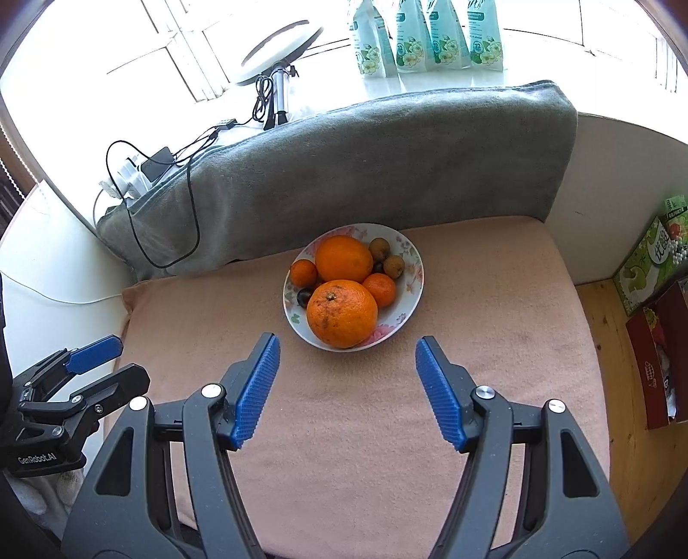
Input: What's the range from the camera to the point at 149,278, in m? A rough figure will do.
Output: About 0.47 m
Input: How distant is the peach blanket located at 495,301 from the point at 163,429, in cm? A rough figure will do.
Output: About 32 cm
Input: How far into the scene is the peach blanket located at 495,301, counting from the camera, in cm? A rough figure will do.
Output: About 27 cm
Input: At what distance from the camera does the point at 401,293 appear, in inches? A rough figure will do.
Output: About 12 in
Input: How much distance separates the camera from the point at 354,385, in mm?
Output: About 273 mm
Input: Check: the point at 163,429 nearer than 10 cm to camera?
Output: Yes
